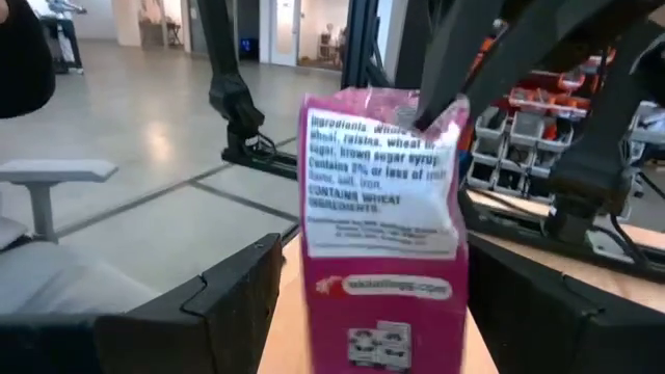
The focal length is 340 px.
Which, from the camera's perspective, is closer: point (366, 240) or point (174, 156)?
point (366, 240)

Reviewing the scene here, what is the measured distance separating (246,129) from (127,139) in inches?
115.33

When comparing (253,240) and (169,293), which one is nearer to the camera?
(169,293)

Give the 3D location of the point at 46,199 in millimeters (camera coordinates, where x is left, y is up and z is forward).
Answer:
(665, -27, 767)

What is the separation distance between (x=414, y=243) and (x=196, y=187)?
2457mm

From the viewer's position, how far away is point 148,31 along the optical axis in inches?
218.35

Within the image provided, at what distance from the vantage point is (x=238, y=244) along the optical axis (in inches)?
70.49

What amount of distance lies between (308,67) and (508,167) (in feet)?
14.505

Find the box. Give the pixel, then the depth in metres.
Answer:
(383,224), 0.075 metres

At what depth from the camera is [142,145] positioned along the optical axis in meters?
2.913

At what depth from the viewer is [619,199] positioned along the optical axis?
1.437 ft

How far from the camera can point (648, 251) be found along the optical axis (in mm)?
486

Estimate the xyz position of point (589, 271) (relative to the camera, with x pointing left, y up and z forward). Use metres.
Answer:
(-0.355, -0.116, 0.461)

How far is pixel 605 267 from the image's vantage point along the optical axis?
470mm

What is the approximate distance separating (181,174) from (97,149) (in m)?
0.882

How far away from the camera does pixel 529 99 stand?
72.35 inches

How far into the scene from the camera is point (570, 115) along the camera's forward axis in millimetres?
1743

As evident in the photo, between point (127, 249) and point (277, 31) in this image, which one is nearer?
point (127, 249)
